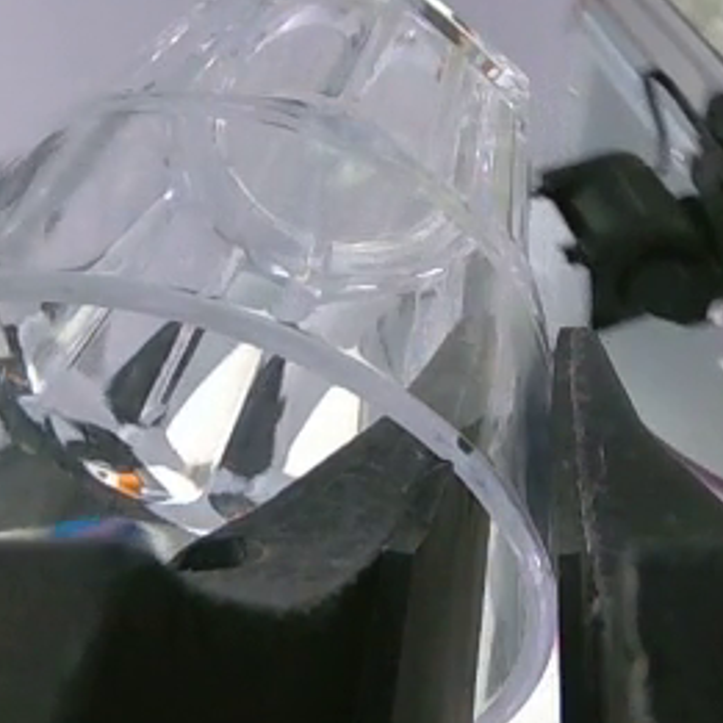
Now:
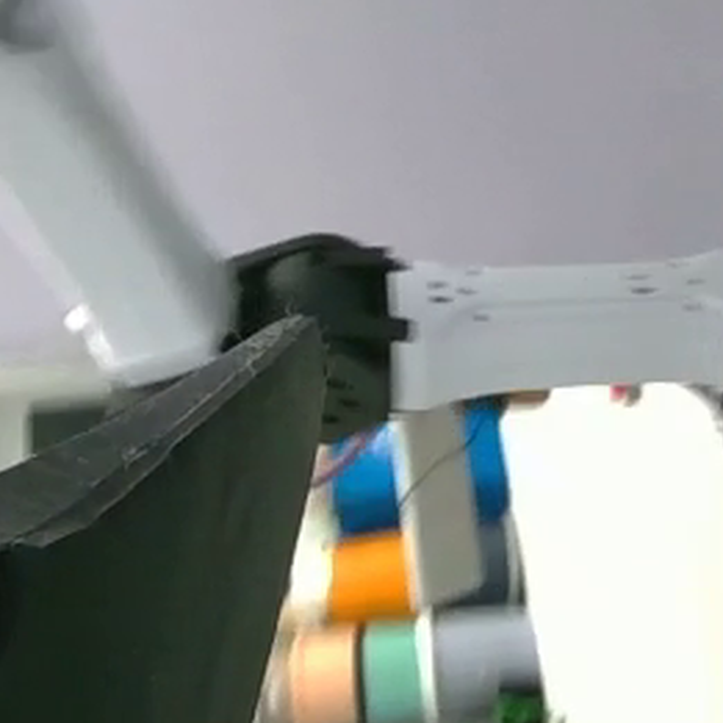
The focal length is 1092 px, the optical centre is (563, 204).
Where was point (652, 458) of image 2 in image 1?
hidden
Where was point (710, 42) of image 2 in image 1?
out of view
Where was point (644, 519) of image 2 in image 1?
hidden
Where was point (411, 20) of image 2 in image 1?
out of view
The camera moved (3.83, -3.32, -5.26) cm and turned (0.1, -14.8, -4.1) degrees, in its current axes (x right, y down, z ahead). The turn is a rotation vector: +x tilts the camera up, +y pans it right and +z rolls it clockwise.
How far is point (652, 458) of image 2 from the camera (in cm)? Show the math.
In image 1: hidden, so can't triangulate
Depth ≈ 154.6 cm
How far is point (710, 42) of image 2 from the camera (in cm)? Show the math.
In image 1: out of view, so can't triangulate
Depth ≈ 82.6 cm
